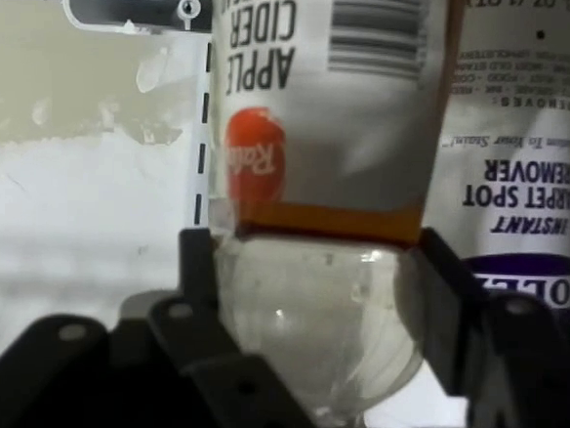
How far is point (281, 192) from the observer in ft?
0.469

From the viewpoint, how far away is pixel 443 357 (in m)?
0.148

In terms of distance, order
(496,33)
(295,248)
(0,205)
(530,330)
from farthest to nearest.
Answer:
(0,205), (496,33), (295,248), (530,330)

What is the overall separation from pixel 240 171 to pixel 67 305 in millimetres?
323

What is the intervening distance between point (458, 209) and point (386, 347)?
0.124 m

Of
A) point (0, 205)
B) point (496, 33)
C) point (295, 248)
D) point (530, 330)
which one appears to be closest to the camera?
point (530, 330)

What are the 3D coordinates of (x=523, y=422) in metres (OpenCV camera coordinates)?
(0.029, 0.026, 0.095)

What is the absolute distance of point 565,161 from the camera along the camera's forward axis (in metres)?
0.270

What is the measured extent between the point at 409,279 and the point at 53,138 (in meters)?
0.328

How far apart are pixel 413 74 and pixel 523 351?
0.189 feet

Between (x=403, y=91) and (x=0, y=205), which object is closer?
(x=403, y=91)

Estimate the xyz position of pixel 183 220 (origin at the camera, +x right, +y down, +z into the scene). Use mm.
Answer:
(-63, 4, 443)

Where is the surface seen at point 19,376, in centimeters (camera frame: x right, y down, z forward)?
(-3.9, 2.4, 10.1)

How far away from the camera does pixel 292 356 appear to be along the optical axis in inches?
5.85

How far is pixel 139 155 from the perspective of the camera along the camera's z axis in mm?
437

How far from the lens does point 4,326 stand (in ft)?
1.414

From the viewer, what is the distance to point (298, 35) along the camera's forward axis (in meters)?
0.140

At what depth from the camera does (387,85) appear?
0.142 metres

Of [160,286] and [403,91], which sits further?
[160,286]

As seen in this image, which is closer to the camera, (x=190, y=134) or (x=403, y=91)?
(x=403, y=91)

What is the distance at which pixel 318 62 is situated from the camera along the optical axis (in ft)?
0.459

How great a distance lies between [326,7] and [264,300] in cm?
5.9
